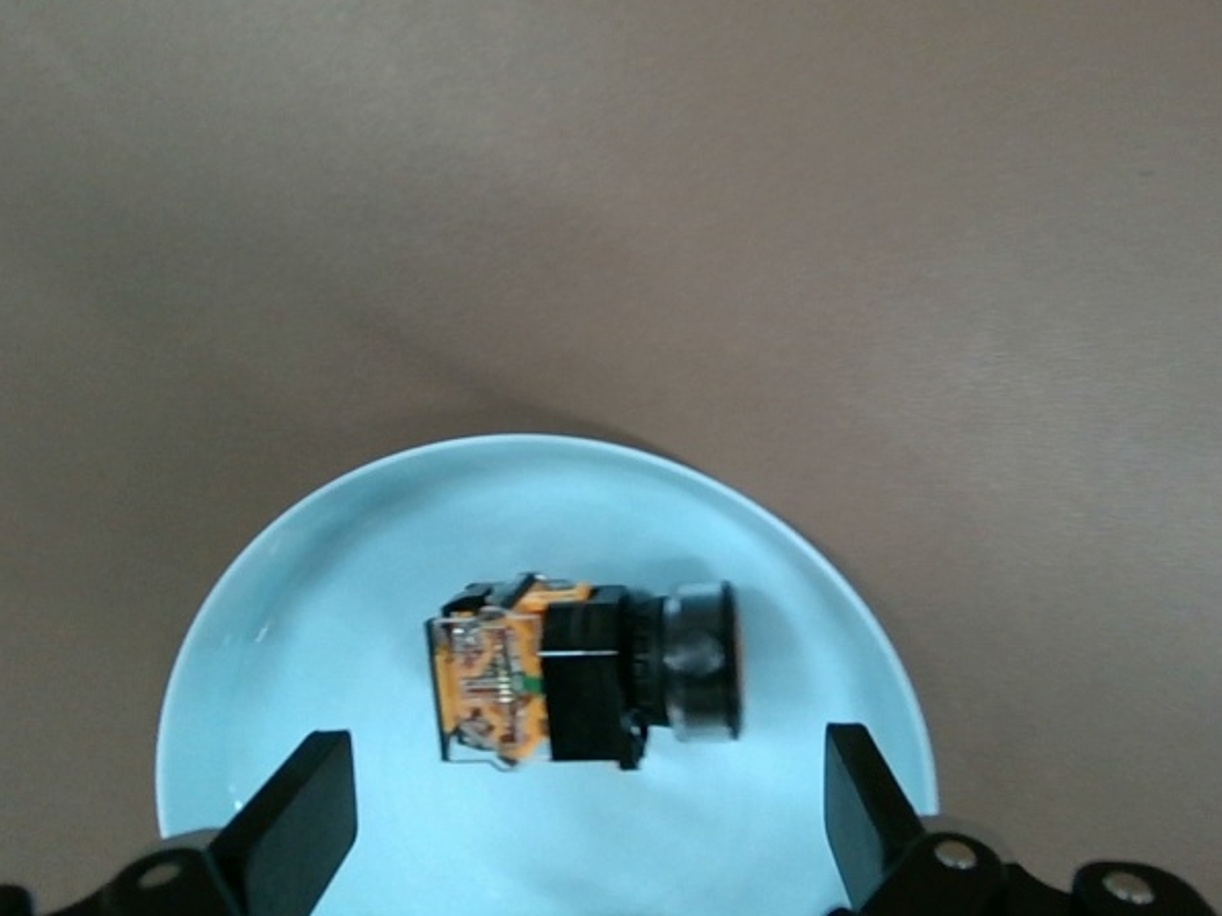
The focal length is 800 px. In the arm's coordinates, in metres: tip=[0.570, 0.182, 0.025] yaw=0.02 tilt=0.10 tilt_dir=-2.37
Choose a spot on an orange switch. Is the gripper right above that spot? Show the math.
Orange switch: at (580, 670)
Going straight down, the gripper lands at: (598, 729)
Gap right in the image ~ -0.003 m
Gap up in the image ~ 0.013 m
Image right, in the arm's axes = (cos(yaw), sin(yaw)) = (cos(0.02), sin(0.02)) = (1.000, 0.020)
Image up, in the arm's axes = (-sin(yaw), cos(yaw)) = (-0.020, 1.000)
Move = gap right * image right + gap up * image up = -0.003 * (1.000, 0.020) + 0.013 * (-0.020, 1.000) = (-0.003, 0.013) m
Target = tip + move = (0.570, 0.182) + (-0.003, 0.013) = (0.567, 0.195) m
Distance to move = sqrt((-0.003)**2 + 0.013**2) = 0.013 m
Lined up (within 0.02 m)? 0.013 < 0.02, so yes
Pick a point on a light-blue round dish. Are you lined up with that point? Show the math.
Light-blue round dish: at (354, 619)
Going straight down, the gripper lands at: (598, 729)
Gap right in the image ~ -0.065 m
Gap up in the image ~ 0.012 m
Image right, in the arm's axes = (cos(yaw), sin(yaw)) = (cos(0.02), sin(0.02)) = (1.000, 0.020)
Image up, in the arm's axes = (-sin(yaw), cos(yaw)) = (-0.020, 1.000)
Move = gap right * image right + gap up * image up = -0.065 * (1.000, 0.020) + 0.012 * (-0.020, 1.000) = (-0.065, 0.011) m
Target = tip + move = (0.570, 0.182) + (-0.065, 0.011) = (0.505, 0.193) m
Distance to move = sqrt((-0.065)**2 + 0.011**2) = 0.066 m
Lined up (within 0.02 m)? 0.066 >= 0.02, so no
